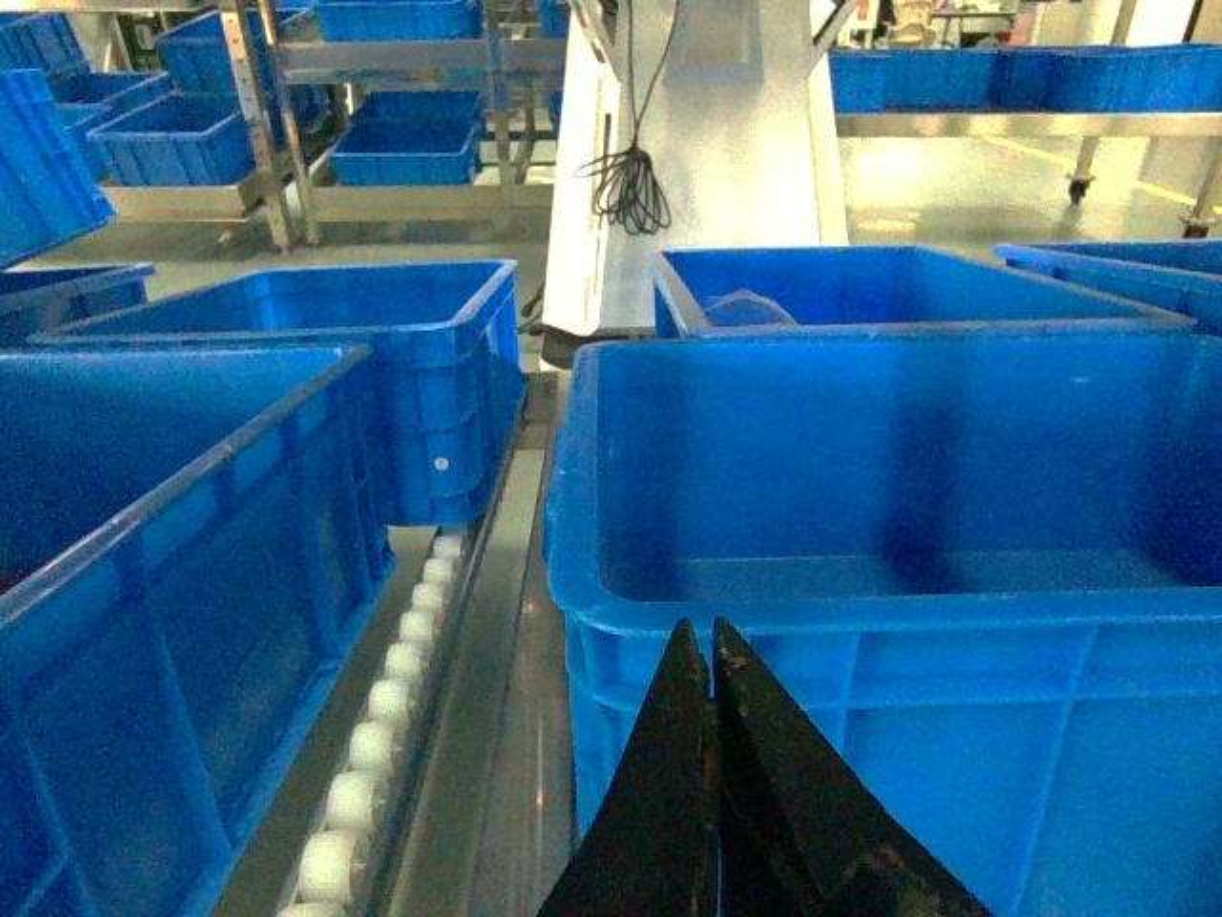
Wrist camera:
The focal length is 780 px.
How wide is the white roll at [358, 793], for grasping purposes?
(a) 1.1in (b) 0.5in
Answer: (a)
